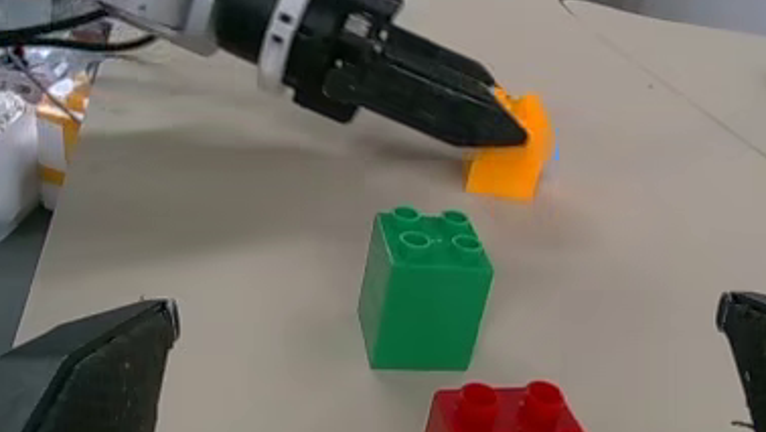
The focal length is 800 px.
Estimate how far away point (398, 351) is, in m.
0.245
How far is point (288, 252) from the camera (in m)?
0.293
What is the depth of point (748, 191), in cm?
43.8
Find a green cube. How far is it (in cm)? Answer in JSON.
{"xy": [426, 278], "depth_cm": 23.3}
